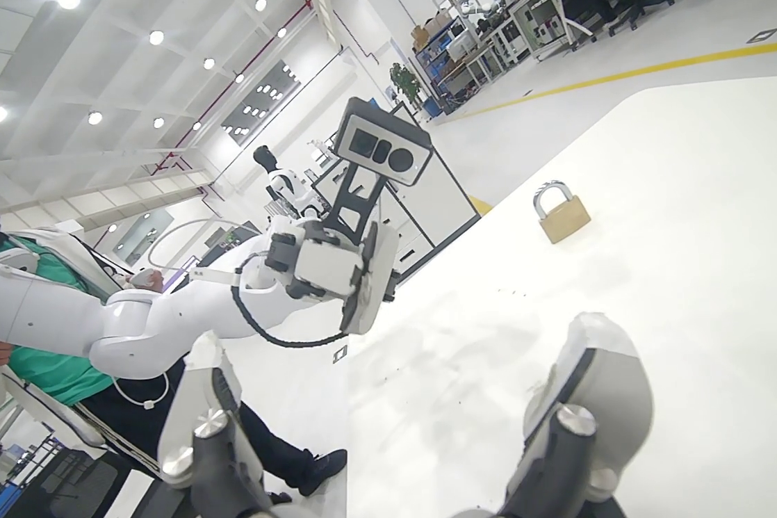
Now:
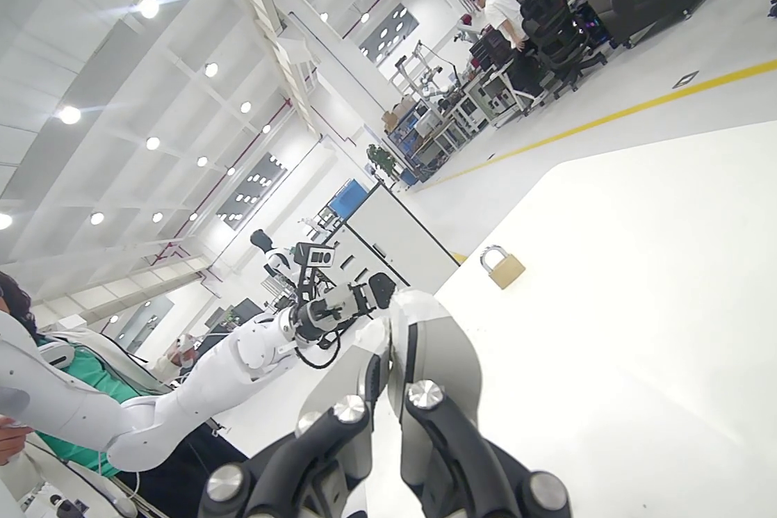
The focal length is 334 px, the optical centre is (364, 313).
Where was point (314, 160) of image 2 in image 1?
[331, 76]
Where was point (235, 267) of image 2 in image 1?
[239, 186]
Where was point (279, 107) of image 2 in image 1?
[298, 8]
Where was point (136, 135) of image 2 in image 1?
[139, 28]
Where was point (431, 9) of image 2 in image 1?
out of view
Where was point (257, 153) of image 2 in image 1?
[269, 60]
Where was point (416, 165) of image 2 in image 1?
[442, 93]
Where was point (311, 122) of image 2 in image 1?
[331, 30]
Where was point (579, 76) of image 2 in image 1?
[640, 13]
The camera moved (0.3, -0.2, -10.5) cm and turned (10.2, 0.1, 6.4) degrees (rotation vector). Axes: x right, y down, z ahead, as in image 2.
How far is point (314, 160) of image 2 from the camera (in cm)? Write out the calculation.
Same point in image 1: (331, 76)
Lens distortion: small
Corrected for the turn = (331, 76) rotated by (-10.2, -0.1, -6.4) degrees = (313, 160)
Disparity in x = 313 - 314 = -1 px, too small to triangulate
Estimated depth ≈ 593.0 cm
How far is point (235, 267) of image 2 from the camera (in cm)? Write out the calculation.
Same point in image 1: (239, 186)
Lens distortion: small
Corrected for the turn = (239, 186) rotated by (-10.2, -0.1, -6.4) degrees = (234, 264)
Disparity in y = 264 - 267 = -3 px, too small to triangulate
Estimated depth ≈ 567.8 cm
